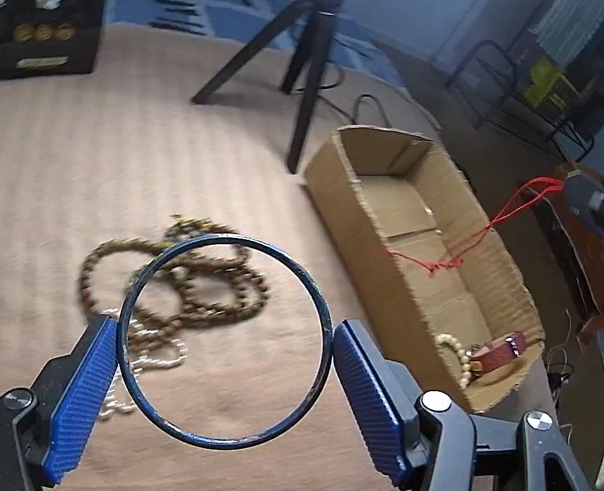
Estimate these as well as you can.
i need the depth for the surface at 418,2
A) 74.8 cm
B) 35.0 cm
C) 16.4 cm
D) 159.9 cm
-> D
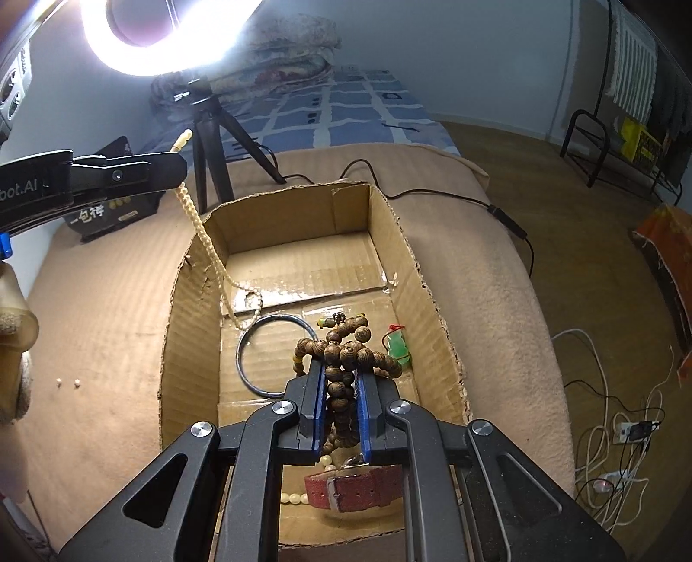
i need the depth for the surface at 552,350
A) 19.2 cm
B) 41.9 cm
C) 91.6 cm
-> A
